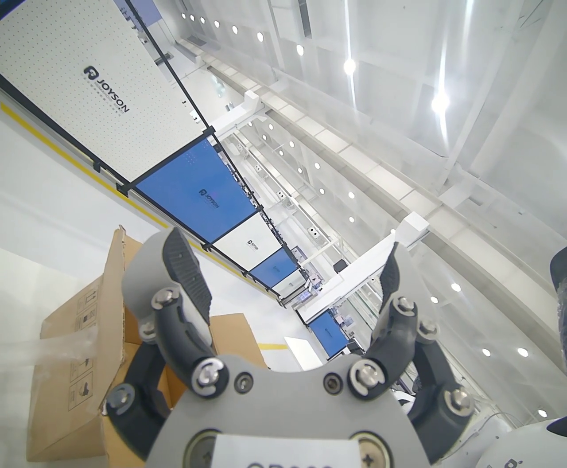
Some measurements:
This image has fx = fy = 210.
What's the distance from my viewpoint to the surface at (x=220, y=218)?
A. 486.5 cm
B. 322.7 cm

B

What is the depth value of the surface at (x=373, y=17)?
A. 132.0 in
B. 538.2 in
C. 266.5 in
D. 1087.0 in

C

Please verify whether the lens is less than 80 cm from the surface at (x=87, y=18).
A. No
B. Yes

A

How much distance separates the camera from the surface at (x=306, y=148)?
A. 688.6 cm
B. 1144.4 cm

B

